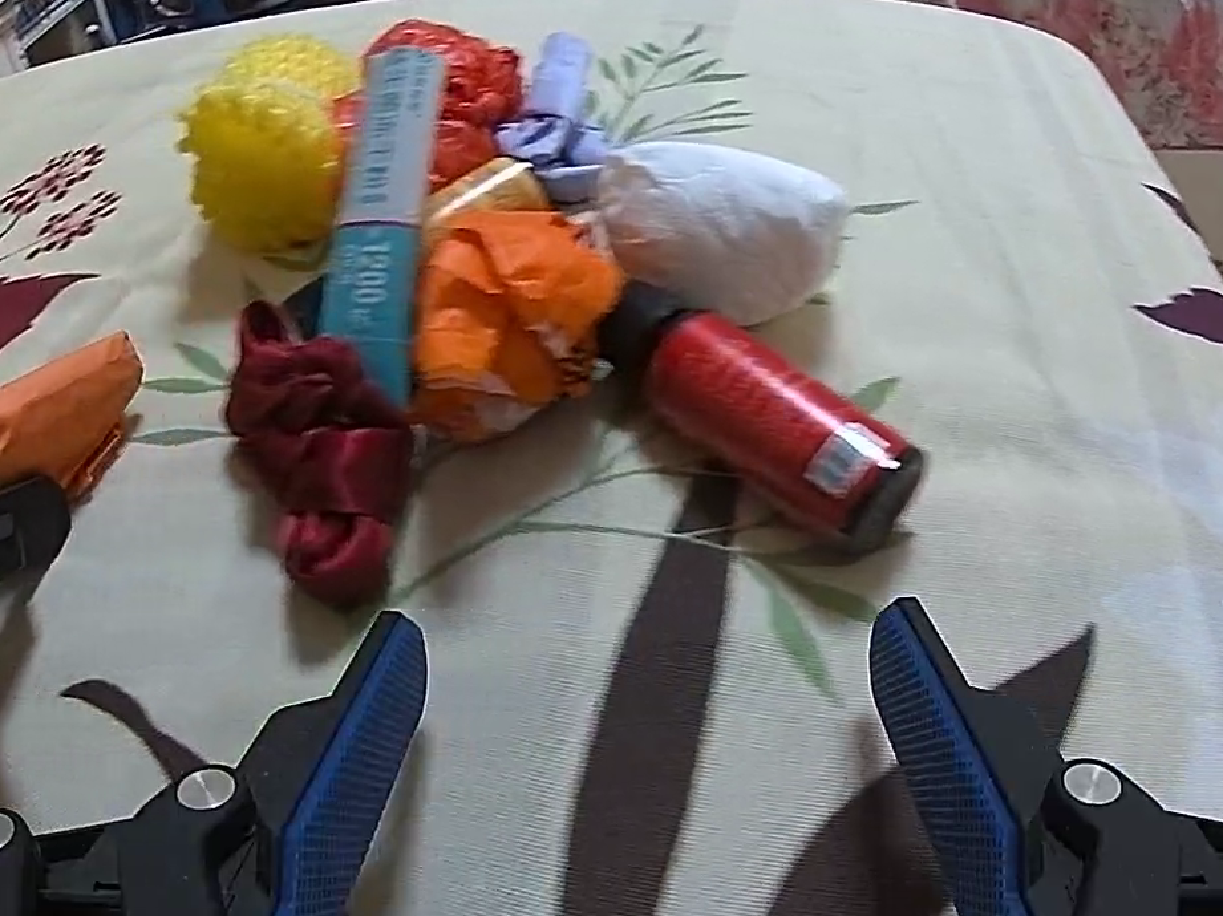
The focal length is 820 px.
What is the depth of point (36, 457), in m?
0.14
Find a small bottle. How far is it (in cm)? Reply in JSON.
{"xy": [837, 470], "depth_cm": 12.8}
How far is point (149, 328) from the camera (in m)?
0.19
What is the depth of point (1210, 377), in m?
0.17
